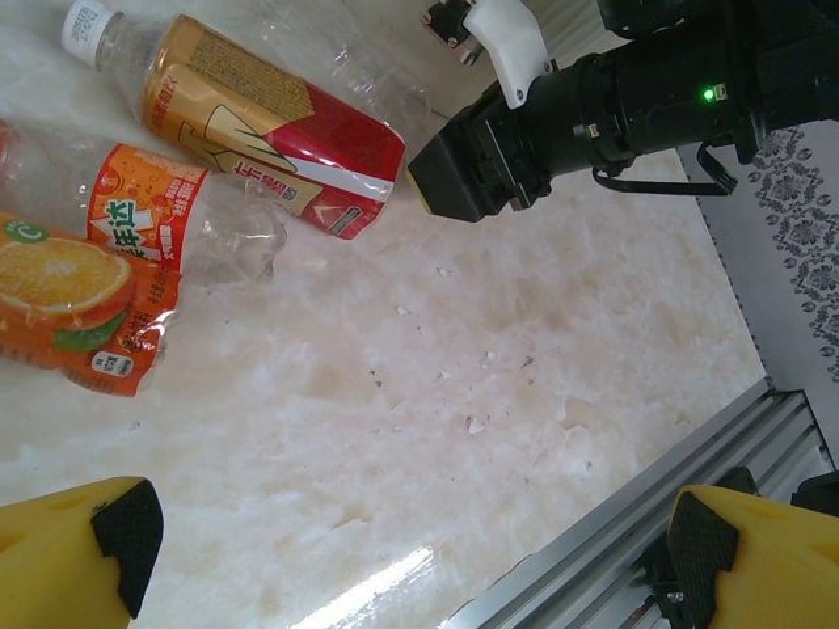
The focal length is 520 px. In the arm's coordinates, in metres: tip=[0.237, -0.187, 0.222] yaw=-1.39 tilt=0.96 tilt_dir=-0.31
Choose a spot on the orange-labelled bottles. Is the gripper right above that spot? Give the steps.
Orange-labelled bottles: at (79, 295)
Spot straight below the gripper: (185, 505)
Offset right in the picture ≈ -0.064 m
Offset up in the picture ≈ 0.079 m
Picture right, in the arm's axes = (cos(yaw), sin(yaw)) = (cos(-1.39), sin(-1.39)) = (0.180, -0.984)
Picture up, in the arm's axes = (-sin(yaw), cos(yaw)) = (0.984, 0.180)
Move = offset right × picture right + offset up × picture up = -0.064 × (0.180, -0.984) + 0.079 × (0.984, 0.180) = (0.066, 0.077) m
Target = tip + move = (0.237, -0.187) + (0.066, 0.077) = (0.303, -0.110) m
Distance to move = √(0.066² + 0.077²) = 0.101 m
Lined up (within 0.02 m)? 0.101 ≥ 0.02, so no
